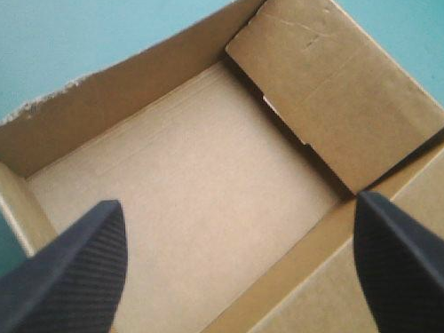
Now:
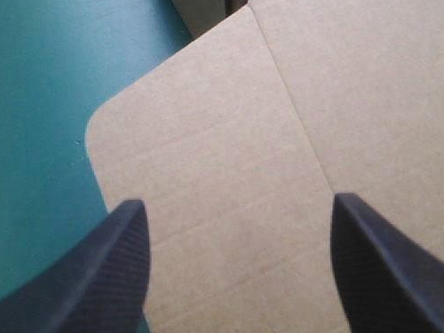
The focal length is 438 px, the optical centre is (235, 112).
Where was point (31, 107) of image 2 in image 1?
out of view
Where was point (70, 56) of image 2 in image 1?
out of view
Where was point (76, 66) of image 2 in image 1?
out of view
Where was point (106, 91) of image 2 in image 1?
out of view
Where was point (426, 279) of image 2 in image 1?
on the gripper
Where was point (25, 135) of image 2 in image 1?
out of view
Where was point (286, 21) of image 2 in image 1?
out of view
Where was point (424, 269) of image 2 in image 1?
on the gripper
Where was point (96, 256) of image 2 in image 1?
on the gripper
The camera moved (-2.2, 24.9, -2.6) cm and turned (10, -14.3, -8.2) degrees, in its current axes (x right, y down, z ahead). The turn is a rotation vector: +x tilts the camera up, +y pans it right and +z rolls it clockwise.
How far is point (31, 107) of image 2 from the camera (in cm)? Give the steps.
Same point in image 1: out of view, so can't triangulate
Depth by eye ≈ 30.3 cm
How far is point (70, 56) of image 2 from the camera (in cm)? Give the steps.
Same point in image 1: out of view, so can't triangulate
Depth by eye ≈ 32.9 cm
